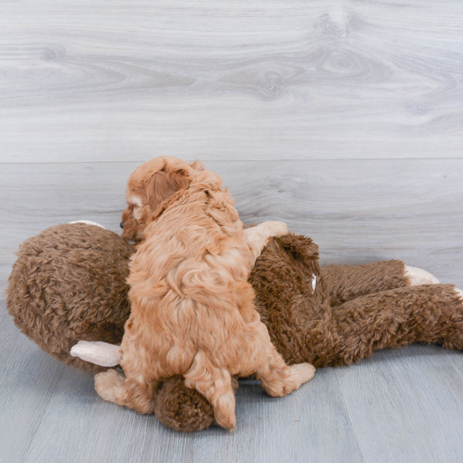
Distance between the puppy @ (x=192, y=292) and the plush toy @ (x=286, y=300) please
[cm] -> 14.5
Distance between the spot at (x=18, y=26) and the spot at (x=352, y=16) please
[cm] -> 40.3
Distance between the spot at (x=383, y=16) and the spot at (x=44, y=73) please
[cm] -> 41.8
